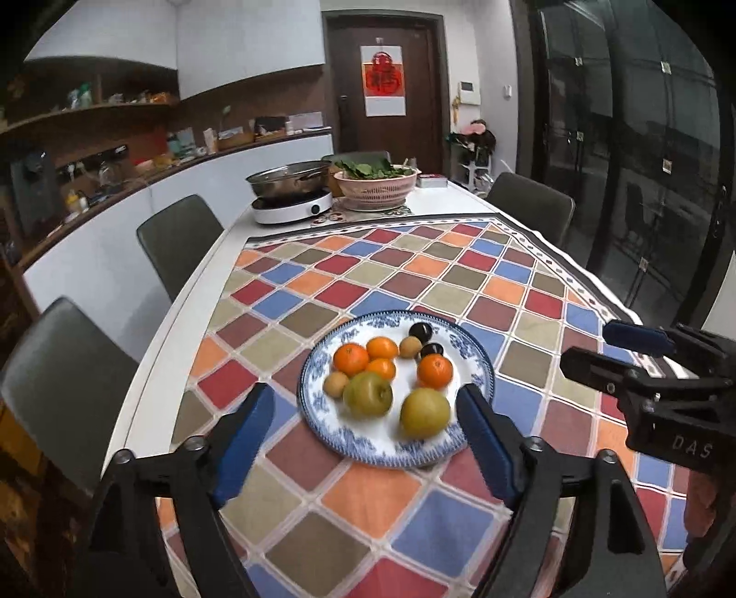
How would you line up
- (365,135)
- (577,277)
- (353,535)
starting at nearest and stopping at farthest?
(353,535) < (577,277) < (365,135)

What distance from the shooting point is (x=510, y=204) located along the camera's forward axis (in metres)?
0.79

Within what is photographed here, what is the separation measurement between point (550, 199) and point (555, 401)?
665mm

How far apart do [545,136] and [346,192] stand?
5.292 ft

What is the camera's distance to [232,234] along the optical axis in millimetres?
764

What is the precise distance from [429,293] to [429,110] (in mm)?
2291

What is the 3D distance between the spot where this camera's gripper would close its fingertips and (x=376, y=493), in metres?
0.15

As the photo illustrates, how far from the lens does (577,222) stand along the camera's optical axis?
1.31 meters

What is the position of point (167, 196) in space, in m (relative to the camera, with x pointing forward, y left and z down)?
(1.079, 0.995, -0.585)

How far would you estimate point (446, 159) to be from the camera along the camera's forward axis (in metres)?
2.04

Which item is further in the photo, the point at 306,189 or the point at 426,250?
the point at 306,189

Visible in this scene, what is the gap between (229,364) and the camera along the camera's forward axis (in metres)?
0.35

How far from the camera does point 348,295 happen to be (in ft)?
1.50

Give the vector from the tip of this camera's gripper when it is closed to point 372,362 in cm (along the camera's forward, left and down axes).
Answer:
(17.3, -0.8, 1.9)

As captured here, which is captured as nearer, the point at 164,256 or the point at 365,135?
the point at 164,256

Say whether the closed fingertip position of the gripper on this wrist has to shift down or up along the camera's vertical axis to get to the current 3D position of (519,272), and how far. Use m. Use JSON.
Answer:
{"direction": "up", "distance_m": 0.113}

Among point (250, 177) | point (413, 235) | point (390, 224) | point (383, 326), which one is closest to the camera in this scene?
point (383, 326)

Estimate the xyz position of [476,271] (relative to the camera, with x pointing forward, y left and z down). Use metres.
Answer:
(0.493, -0.206, -0.078)

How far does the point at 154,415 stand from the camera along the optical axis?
280 millimetres

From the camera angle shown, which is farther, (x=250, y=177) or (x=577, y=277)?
(x=250, y=177)

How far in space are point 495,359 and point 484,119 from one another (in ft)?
7.66

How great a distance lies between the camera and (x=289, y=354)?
0.36m

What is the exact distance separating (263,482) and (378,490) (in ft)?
0.36

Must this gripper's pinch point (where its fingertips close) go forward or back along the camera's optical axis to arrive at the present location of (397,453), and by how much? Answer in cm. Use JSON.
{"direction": "forward", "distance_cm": 10.5}

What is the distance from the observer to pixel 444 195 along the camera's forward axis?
929mm

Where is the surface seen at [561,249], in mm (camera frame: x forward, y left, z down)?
(626, -539, -174)
